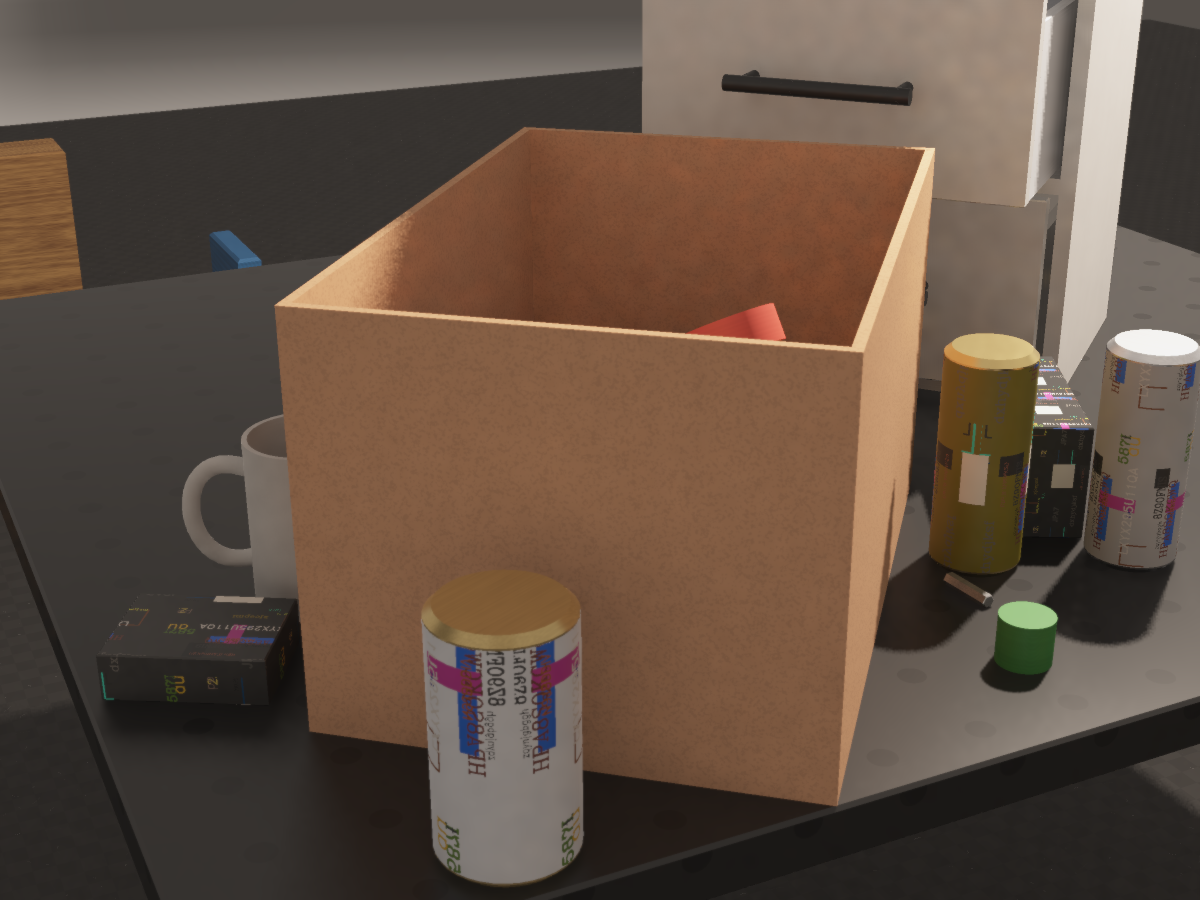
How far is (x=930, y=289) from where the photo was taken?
123.3 centimetres

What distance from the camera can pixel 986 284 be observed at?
1.21 m

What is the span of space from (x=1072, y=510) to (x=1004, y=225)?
9.93 inches

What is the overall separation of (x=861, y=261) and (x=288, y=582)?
406 mm

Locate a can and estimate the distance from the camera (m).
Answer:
[983,453], 0.958 m

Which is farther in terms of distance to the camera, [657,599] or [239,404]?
[239,404]

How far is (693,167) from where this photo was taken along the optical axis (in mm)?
1072

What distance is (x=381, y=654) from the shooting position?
32.05 inches

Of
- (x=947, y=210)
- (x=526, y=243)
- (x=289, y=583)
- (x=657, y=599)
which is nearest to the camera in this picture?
(x=657, y=599)

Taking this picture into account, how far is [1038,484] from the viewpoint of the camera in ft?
3.37

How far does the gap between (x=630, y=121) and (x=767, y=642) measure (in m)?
4.38

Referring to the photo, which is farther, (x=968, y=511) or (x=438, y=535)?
(x=968, y=511)

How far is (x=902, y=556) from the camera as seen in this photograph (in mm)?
1018

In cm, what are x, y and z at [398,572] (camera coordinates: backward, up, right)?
(-79.4, -5.7, -9.4)

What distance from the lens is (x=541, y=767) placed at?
0.70 m

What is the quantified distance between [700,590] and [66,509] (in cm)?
50.5

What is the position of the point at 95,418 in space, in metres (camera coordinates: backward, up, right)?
(-1.229, 0.023, -0.363)

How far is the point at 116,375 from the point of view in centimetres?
131.1
